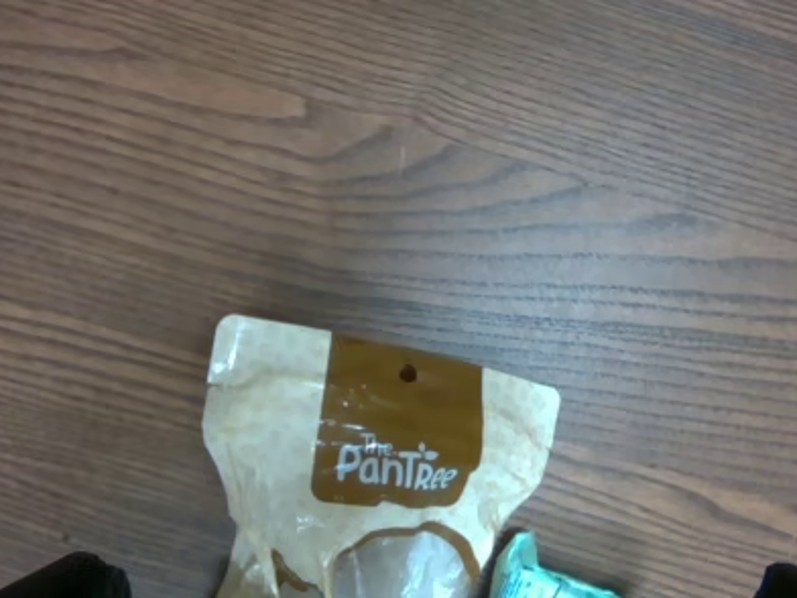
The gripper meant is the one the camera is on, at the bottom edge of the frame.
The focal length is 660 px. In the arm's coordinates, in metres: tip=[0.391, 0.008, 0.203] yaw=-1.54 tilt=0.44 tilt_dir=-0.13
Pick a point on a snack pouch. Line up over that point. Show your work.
Snack pouch: at (383, 450)
Spot straight below the gripper: (400, 440)
Offset right in the picture: about -0.007 m
Offset up in the picture: about -0.004 m
Picture right, in the arm's axes = (cos(yaw), sin(yaw)) = (cos(-1.54), sin(-1.54)) = (0.031, -1.000)
Picture up, in the arm's axes = (-sin(yaw), cos(yaw)) = (1.000, 0.031)
Move = offset right * picture right + offset up * picture up = -0.007 * (0.031, -1.000) + (-0.004) * (1.000, 0.031) = (-0.004, 0.007) m
Target = tip + move = (0.391, 0.008) + (-0.004, 0.007) = (0.387, 0.015) m
Distance to move = sqrt((-0.004)^2 + 0.007^2) = 0.008 m
Lined up before the move (within 0.02 m)? 0.008 < 0.02, so yes
